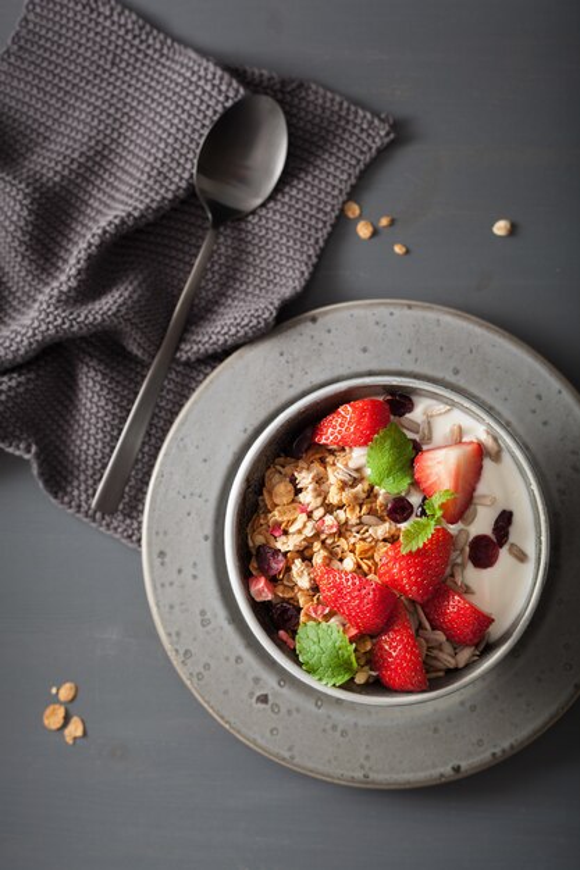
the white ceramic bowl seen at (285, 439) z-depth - 578mm.
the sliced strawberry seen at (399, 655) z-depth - 543mm.
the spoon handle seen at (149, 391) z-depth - 613mm.
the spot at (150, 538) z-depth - 597mm.
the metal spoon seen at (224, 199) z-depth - 620mm.
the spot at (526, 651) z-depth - 587mm.
